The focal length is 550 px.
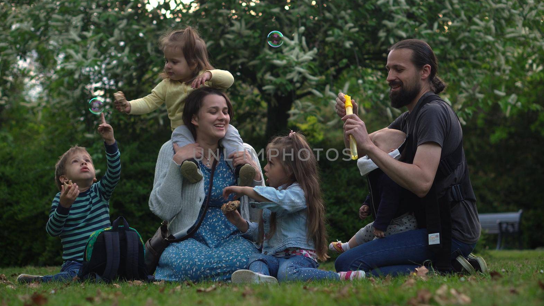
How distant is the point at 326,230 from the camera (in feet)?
15.8

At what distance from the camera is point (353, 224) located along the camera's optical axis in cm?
810

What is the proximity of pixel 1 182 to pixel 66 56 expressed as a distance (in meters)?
2.18

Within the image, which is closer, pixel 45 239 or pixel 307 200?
pixel 307 200

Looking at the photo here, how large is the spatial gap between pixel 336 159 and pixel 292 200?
14.9 ft

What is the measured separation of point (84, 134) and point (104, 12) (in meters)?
1.90

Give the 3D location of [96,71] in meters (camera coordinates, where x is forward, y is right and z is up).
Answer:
(8.10, -2.61, 1.22)

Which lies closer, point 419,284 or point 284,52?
point 419,284

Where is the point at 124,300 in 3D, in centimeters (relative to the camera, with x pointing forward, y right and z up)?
(300, -81, -81)

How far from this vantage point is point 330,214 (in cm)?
792

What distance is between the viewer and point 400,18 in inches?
298

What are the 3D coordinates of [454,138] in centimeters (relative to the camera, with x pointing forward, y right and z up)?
(419, 140, 11)

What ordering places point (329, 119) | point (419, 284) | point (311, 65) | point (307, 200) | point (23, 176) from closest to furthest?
point (419, 284)
point (307, 200)
point (311, 65)
point (23, 176)
point (329, 119)

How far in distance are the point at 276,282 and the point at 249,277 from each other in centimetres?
21

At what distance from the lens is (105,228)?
4647mm

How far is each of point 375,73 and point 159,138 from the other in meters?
3.64

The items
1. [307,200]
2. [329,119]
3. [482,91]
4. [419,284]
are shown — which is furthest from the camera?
[329,119]

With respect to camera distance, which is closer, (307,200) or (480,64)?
(307,200)

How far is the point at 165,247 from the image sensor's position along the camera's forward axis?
478 cm

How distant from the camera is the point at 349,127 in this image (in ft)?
13.6

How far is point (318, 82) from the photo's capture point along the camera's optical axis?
7942 mm

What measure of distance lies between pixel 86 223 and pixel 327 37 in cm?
441

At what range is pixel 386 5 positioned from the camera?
7.81 meters
